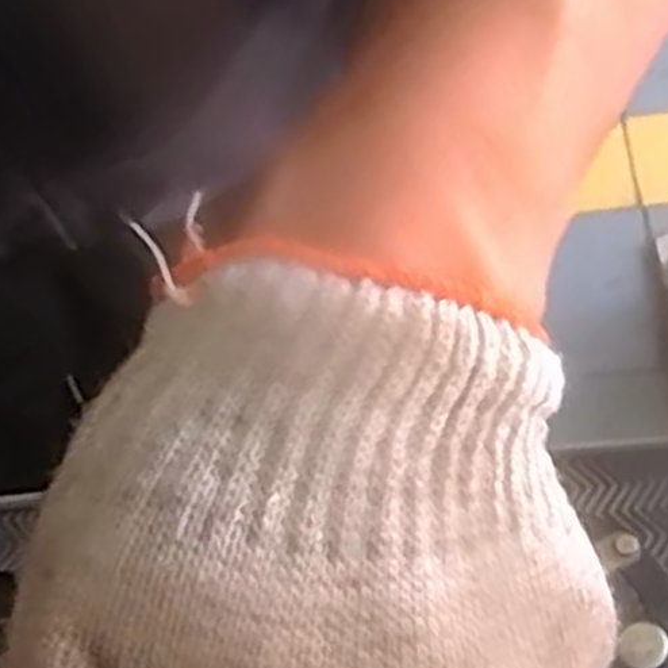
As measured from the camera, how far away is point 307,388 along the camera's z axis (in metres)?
0.165

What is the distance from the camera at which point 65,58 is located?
0.796 feet

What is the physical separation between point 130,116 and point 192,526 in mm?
143

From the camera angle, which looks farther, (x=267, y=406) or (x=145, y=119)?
(x=145, y=119)

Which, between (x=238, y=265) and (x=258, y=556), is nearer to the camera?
(x=258, y=556)

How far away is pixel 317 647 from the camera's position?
147 mm

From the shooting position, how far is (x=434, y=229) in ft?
0.603

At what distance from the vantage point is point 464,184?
0.619 ft

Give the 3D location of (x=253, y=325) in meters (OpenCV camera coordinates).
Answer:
(-0.012, -0.001, 0.169)

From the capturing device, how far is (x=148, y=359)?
179mm

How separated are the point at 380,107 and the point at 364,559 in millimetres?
80

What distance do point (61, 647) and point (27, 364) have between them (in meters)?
0.336

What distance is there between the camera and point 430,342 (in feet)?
0.556

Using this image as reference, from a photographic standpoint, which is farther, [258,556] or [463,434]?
[463,434]

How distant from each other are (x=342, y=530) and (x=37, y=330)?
32.6 cm

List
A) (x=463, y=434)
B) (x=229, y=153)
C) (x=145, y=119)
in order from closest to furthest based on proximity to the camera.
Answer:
(x=463, y=434), (x=145, y=119), (x=229, y=153)

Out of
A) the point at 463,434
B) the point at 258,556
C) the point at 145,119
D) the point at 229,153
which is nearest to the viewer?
the point at 258,556

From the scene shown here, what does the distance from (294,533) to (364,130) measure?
0.073 meters

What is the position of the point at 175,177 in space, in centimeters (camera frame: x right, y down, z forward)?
(-4.4, -4.2, 31.5)

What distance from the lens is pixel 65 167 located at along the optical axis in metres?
0.281

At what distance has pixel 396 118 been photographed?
0.188m

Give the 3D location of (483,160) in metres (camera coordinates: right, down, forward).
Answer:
(0.027, -0.030, 0.191)

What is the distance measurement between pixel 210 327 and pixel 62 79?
0.099 m
